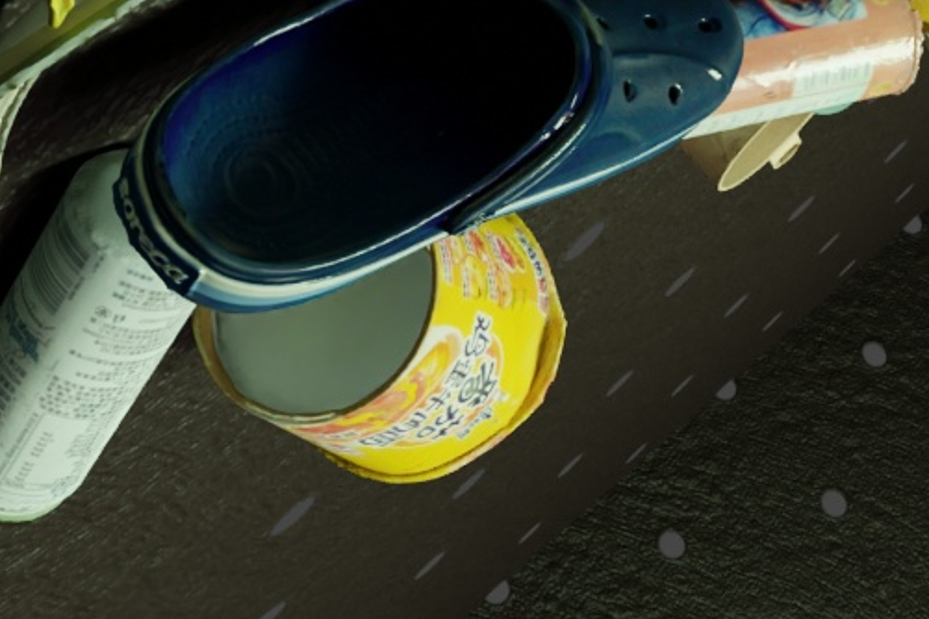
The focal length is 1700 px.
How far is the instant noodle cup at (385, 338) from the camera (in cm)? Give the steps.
Opposite edges: (212, 379), (553, 275)
Real size ≈ 15.3 cm
Size in pixels = sqrt((553 - 212)^2 + (379 - 275)^2) = 357 px
Depth = focal length * real size / size in pixels = 1700 * 15.3 / 357 = 72.9 cm
